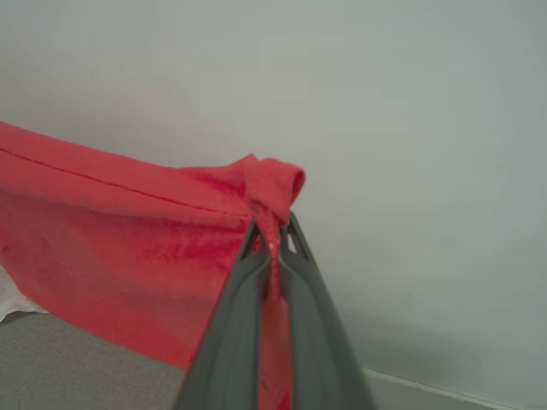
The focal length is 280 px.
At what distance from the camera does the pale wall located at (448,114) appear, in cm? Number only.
21.3
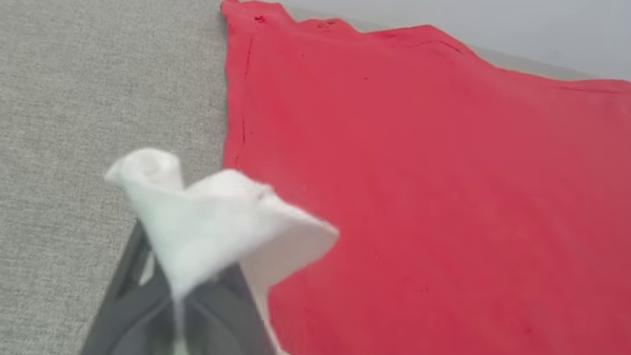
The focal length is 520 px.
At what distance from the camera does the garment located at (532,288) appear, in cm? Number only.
26.6
